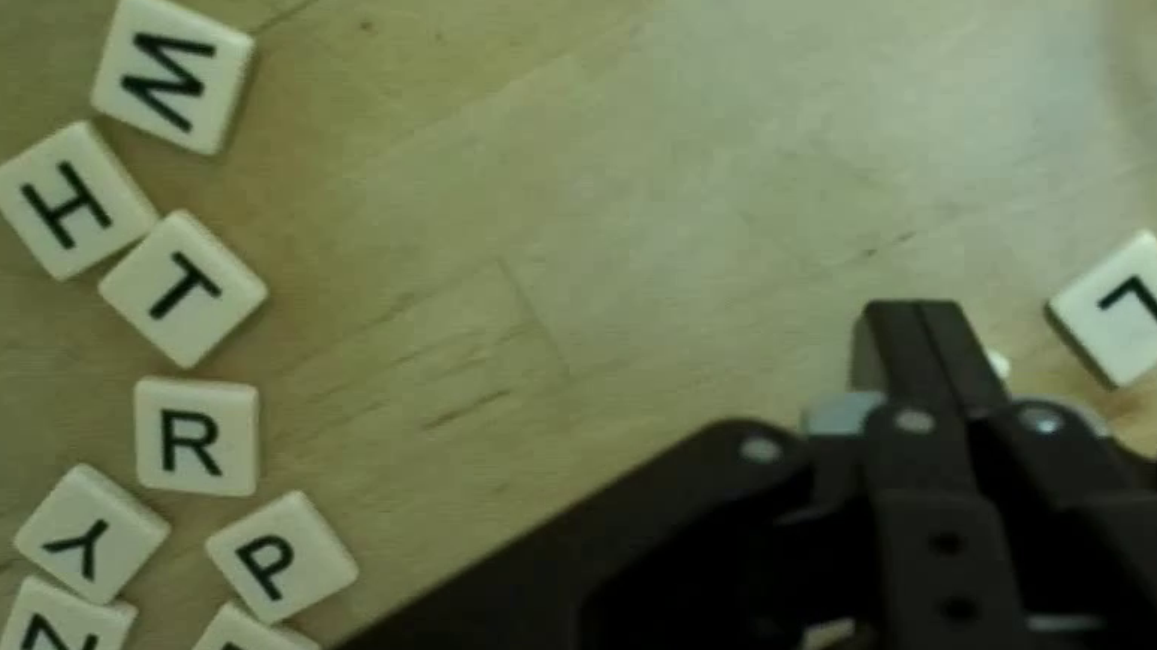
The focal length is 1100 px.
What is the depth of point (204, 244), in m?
0.17
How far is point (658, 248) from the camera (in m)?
0.17
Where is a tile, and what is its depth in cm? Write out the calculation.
Location: (73, 203)
Edges: (31, 148), (111, 255)
Size in pixels = sqrt((111 - 31)^2 + (255 - 148)^2) = 134 px
True size ≈ 1.9 cm
Depth = focal length * true size / size in pixels = 1100 * 1.9 / 134 = 15.6 cm
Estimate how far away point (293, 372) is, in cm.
17.7
